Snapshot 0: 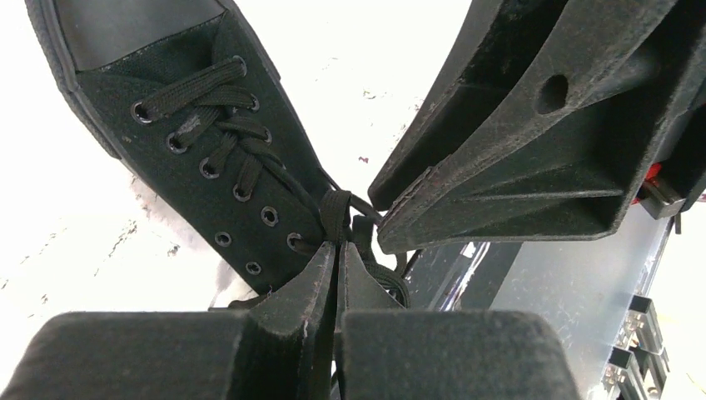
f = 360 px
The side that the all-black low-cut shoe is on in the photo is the left.
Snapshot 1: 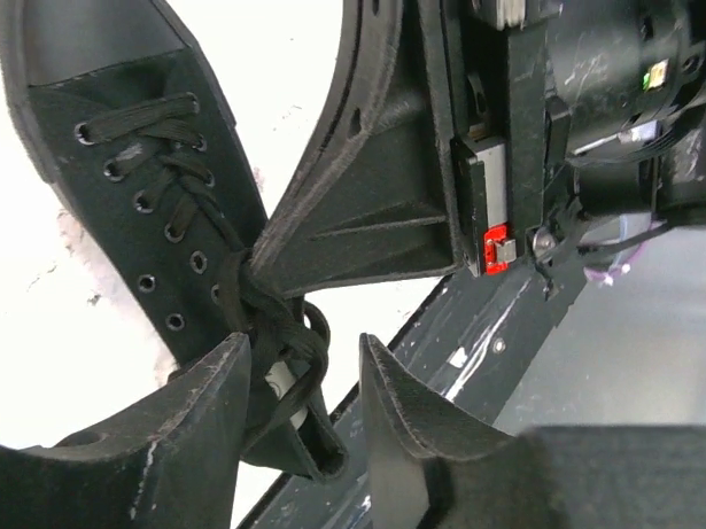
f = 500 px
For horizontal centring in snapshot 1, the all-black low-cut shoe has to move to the right.
